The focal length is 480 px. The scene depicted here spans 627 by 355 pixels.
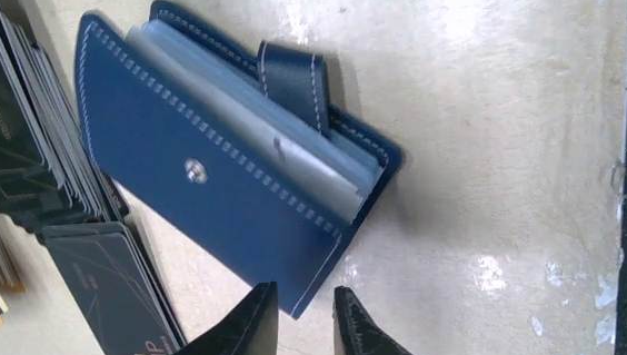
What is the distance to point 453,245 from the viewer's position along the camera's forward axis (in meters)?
0.163

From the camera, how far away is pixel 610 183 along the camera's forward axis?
5.41 inches

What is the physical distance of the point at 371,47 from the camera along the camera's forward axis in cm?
15.5

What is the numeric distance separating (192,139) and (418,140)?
72mm

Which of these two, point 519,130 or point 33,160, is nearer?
point 519,130

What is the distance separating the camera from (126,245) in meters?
0.215

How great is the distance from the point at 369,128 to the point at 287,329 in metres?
0.098

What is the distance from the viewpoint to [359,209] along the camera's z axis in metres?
0.148

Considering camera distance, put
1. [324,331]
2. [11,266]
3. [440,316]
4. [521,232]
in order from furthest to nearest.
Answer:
[11,266] → [324,331] → [440,316] → [521,232]

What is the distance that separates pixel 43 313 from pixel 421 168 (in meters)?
0.237

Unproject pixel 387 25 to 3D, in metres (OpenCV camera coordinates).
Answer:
(0.023, -0.047, 0.151)

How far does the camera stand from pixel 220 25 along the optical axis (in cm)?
17.4

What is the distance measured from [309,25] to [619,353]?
0.490 ft

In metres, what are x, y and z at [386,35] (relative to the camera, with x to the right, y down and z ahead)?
(0.023, -0.044, 0.152)

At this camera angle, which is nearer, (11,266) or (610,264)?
(610,264)

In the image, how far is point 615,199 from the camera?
5.44 inches

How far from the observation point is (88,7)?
0.195m

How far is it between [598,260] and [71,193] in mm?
205

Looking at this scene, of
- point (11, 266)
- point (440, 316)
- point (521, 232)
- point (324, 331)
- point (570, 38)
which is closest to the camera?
point (570, 38)

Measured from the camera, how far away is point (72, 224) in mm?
223

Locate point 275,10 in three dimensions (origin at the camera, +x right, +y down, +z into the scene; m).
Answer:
(-0.013, -0.055, 0.164)

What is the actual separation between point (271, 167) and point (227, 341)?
2.49 inches

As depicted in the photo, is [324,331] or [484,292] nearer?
[484,292]
